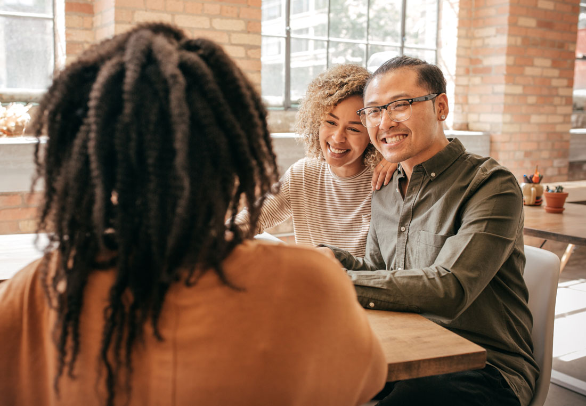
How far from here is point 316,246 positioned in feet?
6.00

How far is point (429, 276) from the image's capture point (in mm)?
1314

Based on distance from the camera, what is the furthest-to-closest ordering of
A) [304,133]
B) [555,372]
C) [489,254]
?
[555,372]
[304,133]
[489,254]

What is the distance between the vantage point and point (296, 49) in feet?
13.5

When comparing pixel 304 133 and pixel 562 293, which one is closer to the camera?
pixel 304 133

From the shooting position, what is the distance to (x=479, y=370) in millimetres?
1379

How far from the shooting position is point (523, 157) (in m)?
4.66

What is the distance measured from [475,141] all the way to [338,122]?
9.49 ft

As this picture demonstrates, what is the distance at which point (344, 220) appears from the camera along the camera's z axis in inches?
79.0

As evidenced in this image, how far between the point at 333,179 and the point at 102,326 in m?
1.45

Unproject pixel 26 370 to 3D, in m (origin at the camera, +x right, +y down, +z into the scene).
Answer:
(-0.37, 0.23, 0.74)

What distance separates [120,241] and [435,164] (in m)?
1.13

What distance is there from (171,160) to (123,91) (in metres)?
0.11

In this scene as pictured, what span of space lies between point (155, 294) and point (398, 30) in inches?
172

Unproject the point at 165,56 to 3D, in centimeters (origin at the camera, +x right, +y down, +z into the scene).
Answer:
(-16, -18, 68)

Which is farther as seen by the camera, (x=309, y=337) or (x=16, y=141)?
(x=16, y=141)

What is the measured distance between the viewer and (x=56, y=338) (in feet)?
2.27

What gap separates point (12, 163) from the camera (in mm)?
2949

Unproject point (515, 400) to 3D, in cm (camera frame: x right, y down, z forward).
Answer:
(57, 50, 137)

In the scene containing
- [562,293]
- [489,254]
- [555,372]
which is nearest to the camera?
[489,254]

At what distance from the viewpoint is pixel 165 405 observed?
70 centimetres

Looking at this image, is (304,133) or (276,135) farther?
(276,135)

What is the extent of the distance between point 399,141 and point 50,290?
3.88ft
